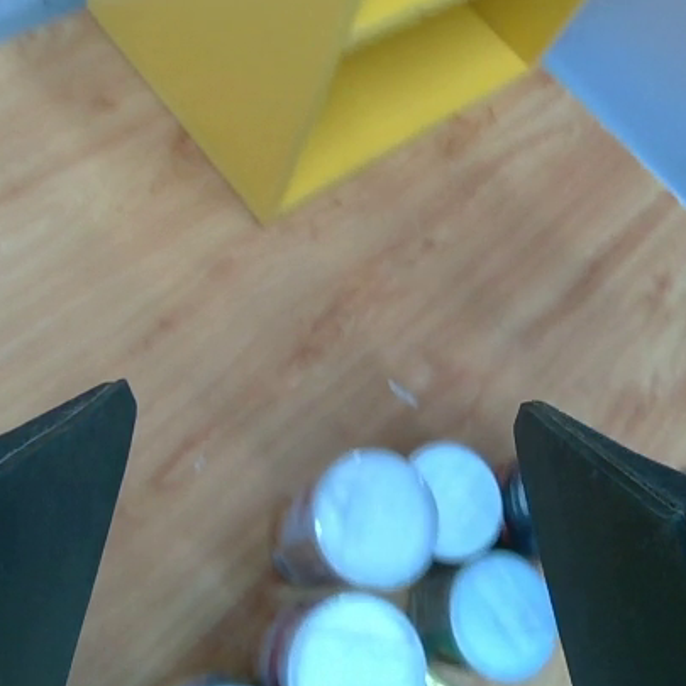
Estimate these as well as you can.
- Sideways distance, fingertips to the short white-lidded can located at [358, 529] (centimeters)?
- Probably 1.6 centimeters right.
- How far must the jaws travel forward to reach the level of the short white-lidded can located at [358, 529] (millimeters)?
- It's 49 millimeters.
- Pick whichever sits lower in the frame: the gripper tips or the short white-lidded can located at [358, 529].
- The short white-lidded can located at [358, 529] is lower in the frame.
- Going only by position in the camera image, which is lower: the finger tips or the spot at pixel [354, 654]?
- The spot at pixel [354, 654] is lower in the camera image.
